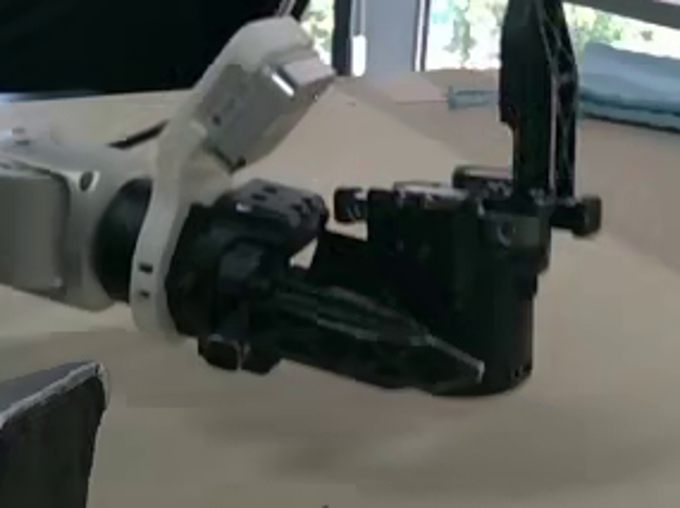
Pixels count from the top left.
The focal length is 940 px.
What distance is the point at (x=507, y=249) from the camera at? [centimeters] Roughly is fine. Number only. 29
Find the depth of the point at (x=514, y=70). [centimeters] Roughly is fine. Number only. 30
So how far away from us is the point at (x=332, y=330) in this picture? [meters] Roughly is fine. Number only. 0.29
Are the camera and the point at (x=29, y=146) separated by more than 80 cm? No.
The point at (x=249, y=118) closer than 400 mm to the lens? Yes.
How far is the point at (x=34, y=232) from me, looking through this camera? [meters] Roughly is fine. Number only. 0.33
